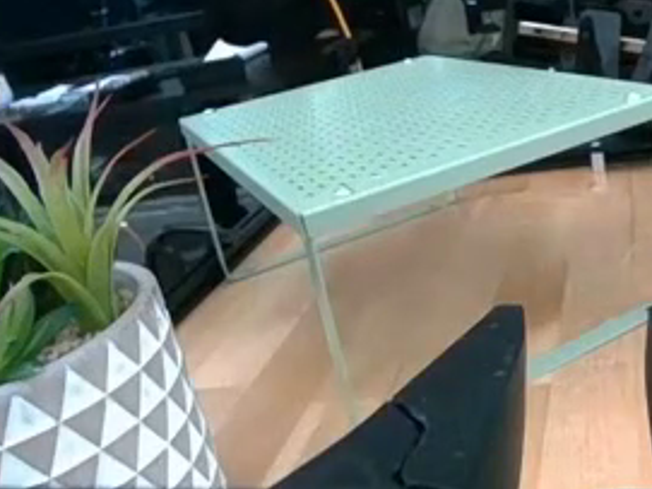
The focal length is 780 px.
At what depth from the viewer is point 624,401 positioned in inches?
14.90

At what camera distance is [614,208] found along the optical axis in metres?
0.604

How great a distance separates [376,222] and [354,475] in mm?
657

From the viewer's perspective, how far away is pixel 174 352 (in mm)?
348

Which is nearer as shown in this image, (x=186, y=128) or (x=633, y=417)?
(x=633, y=417)

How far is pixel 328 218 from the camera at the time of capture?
1.152ft

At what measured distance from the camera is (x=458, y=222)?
26.18 inches

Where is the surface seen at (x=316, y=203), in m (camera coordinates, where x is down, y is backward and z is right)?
(-0.019, -0.361, -0.003)

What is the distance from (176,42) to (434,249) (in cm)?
266.6

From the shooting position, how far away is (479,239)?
619 mm

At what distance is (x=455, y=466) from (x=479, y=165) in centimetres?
31.4

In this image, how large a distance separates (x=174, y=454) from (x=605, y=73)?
0.371 metres

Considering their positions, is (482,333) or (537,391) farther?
(537,391)

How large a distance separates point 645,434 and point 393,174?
0.173 metres

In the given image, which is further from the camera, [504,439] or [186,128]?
[186,128]

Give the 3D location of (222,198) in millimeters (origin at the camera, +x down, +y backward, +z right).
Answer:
(-43, -752, -90)

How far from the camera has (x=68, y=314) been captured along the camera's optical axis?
0.327m

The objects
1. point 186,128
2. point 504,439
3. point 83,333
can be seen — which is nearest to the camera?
point 504,439

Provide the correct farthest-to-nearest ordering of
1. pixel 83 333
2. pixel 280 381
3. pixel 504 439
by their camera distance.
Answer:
pixel 280 381 > pixel 83 333 > pixel 504 439

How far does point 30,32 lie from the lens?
3.292 meters

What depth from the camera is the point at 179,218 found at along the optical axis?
74.6 centimetres

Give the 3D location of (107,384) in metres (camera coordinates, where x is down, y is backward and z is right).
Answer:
(0.050, -0.309, -0.076)

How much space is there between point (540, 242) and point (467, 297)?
9.3 cm
